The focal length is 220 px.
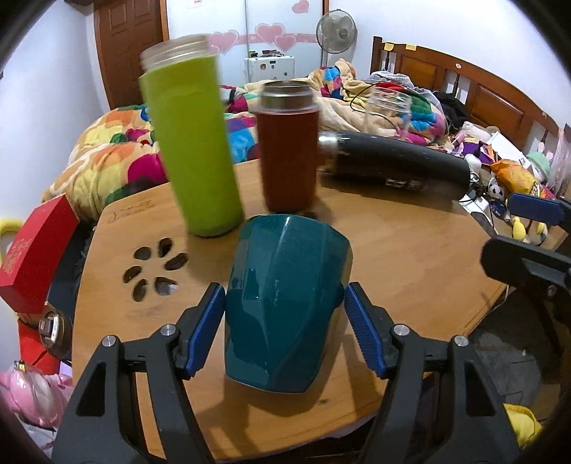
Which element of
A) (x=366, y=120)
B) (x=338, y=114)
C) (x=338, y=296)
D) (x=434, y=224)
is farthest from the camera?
(x=338, y=114)

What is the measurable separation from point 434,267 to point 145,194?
0.369 metres

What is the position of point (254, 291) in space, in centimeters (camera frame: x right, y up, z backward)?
(-1.3, -2.6, -9.2)

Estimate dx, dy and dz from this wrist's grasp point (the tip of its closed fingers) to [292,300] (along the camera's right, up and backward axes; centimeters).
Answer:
(0.3, 0.5, 4.2)

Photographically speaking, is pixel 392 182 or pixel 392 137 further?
pixel 392 137

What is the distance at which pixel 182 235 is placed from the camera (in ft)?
0.690

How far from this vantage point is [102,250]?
0.644 feet

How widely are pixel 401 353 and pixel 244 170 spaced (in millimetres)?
283

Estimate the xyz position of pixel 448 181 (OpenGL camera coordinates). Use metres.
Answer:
(0.200, 0.060, -0.211)

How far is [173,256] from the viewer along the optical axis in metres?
0.191

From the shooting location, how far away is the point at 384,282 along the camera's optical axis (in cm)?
16.7

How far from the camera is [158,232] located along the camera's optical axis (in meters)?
0.215

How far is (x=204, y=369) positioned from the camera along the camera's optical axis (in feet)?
0.404

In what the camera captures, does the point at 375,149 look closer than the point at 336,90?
Yes

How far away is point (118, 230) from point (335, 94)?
906 millimetres

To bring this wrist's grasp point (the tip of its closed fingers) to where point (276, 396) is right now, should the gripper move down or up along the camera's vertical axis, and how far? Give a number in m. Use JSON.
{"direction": "down", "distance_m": 0.072}

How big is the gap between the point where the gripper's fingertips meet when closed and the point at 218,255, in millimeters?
87

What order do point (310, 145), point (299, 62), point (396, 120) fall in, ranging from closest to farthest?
1. point (310, 145)
2. point (396, 120)
3. point (299, 62)

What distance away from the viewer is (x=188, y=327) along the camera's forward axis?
0.072 meters

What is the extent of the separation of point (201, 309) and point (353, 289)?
71 mm

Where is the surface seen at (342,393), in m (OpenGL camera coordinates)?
(0.037, -0.106, -0.110)

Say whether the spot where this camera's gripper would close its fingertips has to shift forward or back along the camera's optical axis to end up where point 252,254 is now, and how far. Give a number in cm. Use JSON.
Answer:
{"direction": "back", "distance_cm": 2.9}

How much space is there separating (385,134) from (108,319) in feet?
1.278

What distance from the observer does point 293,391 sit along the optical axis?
0.086 m

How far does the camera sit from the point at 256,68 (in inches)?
51.01

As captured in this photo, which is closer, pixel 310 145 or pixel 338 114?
pixel 310 145

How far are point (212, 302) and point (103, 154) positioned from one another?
53.9 cm
